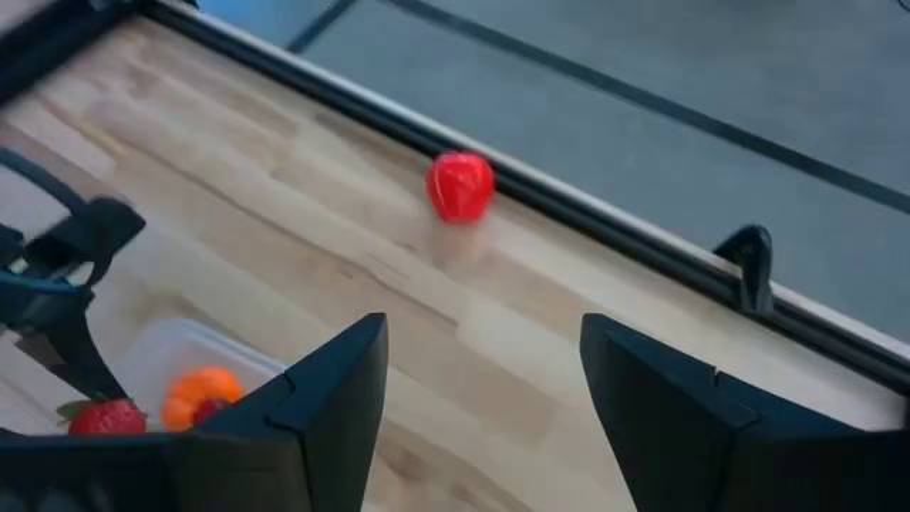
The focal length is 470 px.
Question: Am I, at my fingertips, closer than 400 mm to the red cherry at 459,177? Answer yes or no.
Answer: yes

